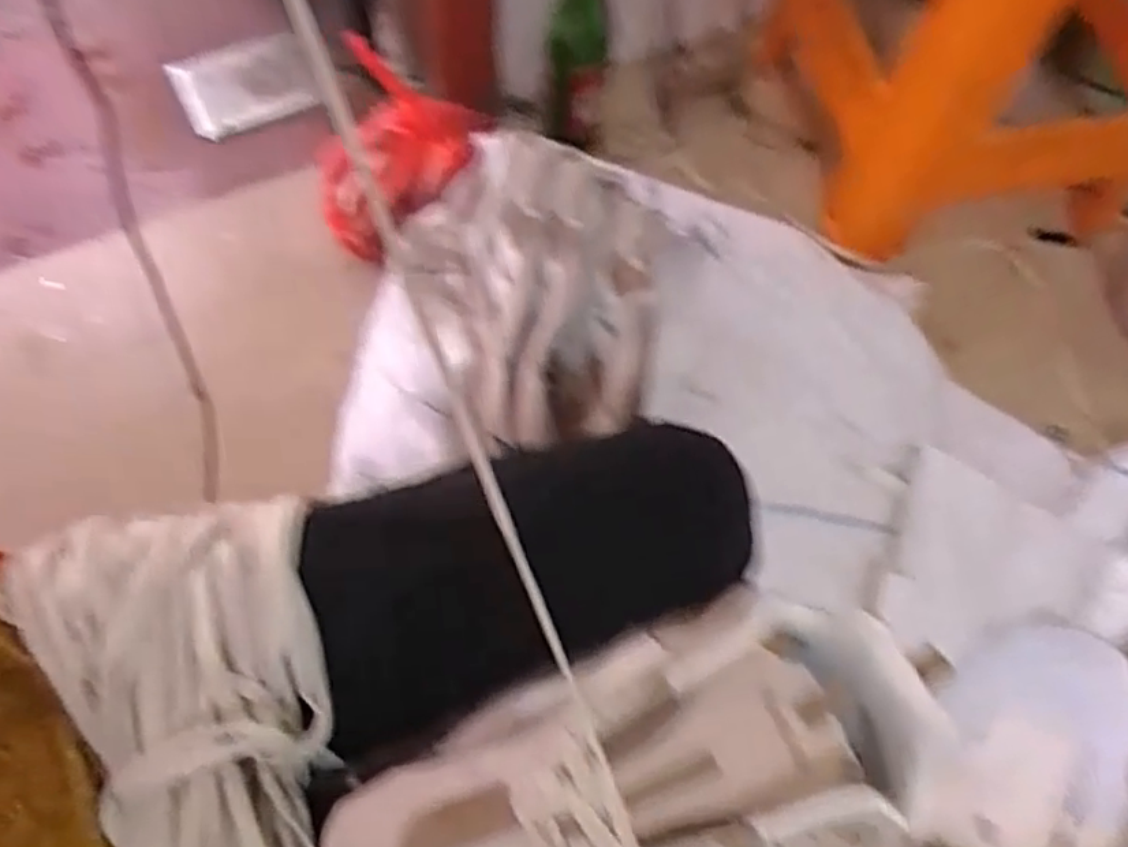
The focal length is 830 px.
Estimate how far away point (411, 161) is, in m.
0.789
